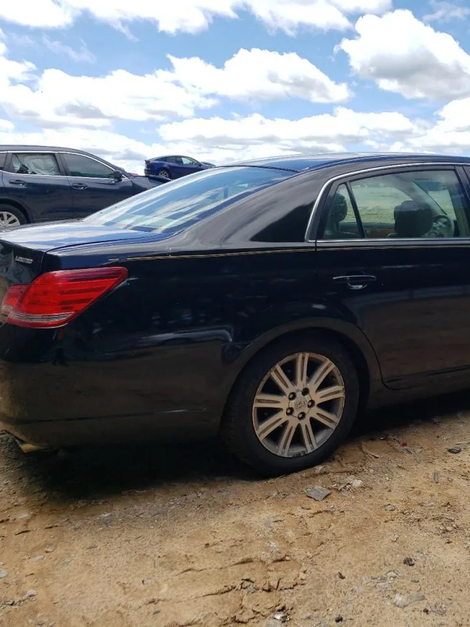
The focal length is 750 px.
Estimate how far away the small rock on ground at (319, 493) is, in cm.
344.1
